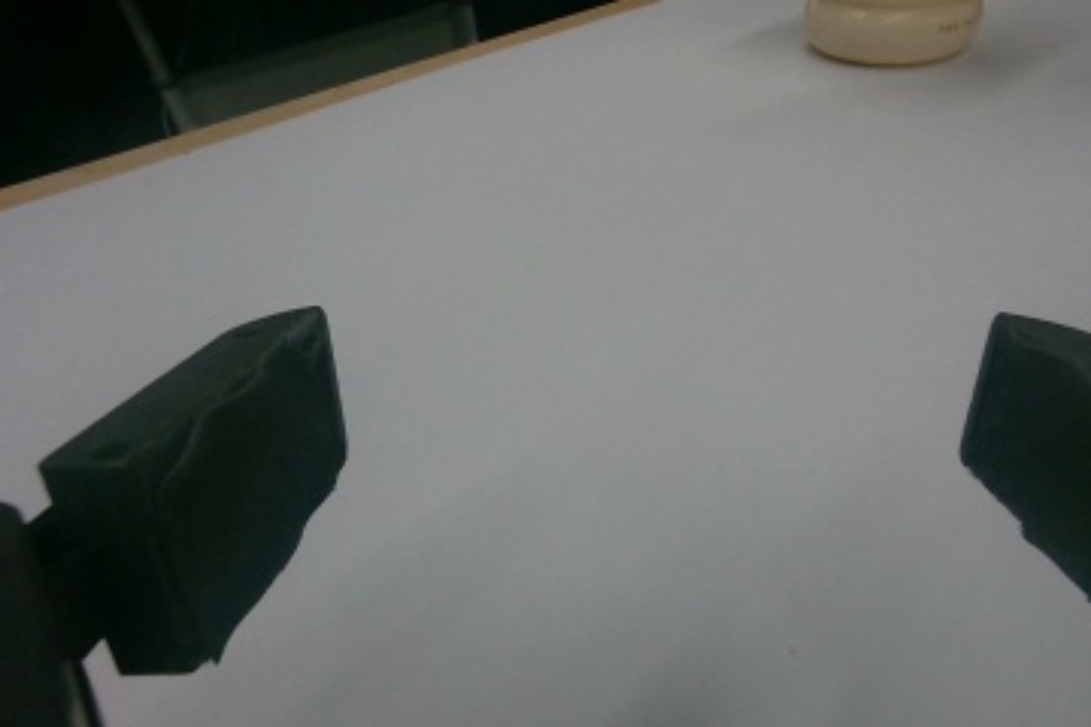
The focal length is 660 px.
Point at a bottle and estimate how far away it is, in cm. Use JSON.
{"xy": [868, 31], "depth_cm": 38.1}
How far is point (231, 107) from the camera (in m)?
1.541
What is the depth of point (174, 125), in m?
1.458
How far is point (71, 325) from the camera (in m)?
0.244
